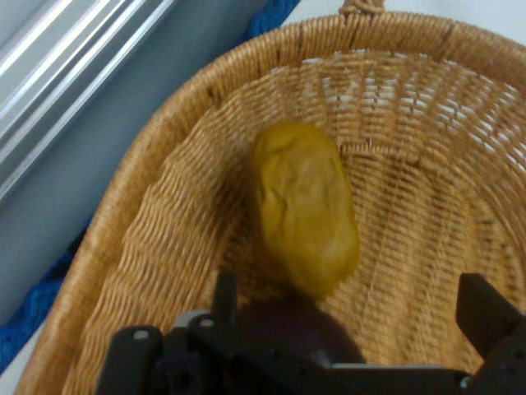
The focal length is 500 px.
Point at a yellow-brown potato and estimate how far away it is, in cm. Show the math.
Location: (302, 211)
Endpoints: (291, 122), (313, 296)
Apparent size = sqrt((313 - 291)**2 + (296 - 122)**2) = 175 px
True size ~ 8.9 cm
Distance from the camera = focal length * true size / apparent size = 500 * 8.9 / 175 = 25.4 cm
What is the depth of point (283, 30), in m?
0.25
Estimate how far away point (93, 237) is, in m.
0.22
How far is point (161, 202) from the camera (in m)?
0.26
